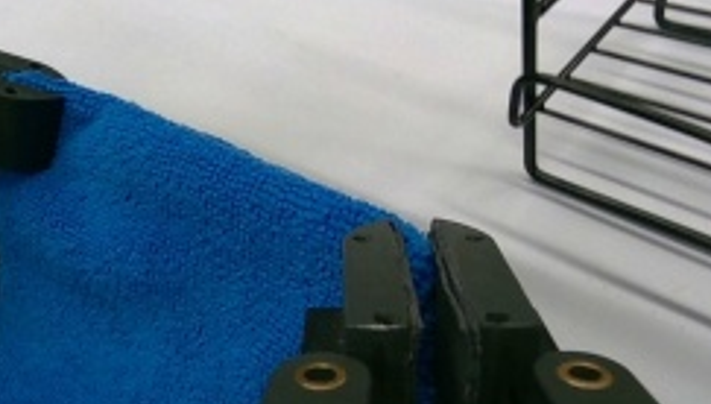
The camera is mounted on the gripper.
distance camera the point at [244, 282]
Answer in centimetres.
The camera is 16.0 centimetres from the point at [244, 282].
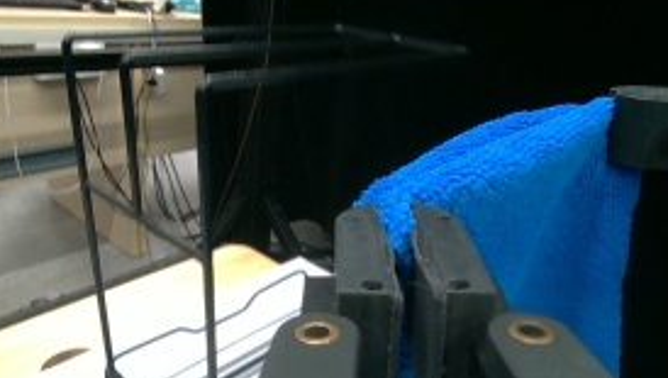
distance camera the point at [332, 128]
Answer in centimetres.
The camera is 150.4 centimetres from the point at [332, 128].
